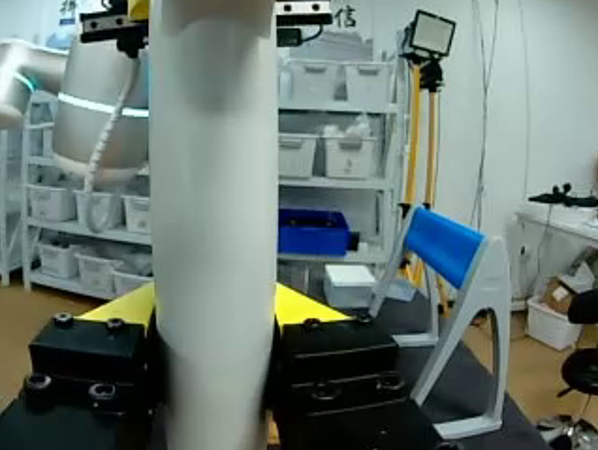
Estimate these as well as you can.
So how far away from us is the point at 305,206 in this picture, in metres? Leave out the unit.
2.761

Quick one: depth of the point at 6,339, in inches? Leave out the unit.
65.1

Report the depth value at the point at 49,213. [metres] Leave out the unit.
2.202

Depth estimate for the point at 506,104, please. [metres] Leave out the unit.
2.665

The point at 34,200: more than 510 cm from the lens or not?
No

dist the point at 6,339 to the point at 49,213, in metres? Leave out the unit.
0.917

